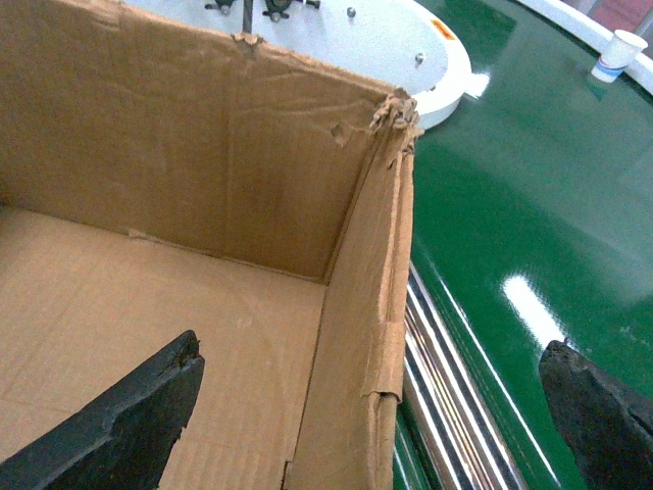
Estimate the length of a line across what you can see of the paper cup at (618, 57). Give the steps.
Physical size ≈ 6.1 cm
Edge pixels: (604, 49), (628, 64)
Size in the image = √((628 - 604)² + (64 - 49)²) = 28 px
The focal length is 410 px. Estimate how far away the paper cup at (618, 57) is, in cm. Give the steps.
Distance from the camera = focal length × physical size / size in the image = 410 × 6.1 / 28 = 89.3 cm
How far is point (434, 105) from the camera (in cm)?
59.8
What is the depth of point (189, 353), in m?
0.092
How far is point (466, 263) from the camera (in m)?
0.466
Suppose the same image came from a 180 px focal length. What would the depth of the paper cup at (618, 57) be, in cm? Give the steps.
Distance from the camera = focal length × physical size / size in the image = 180 × 6.1 / 28 = 39.2 cm
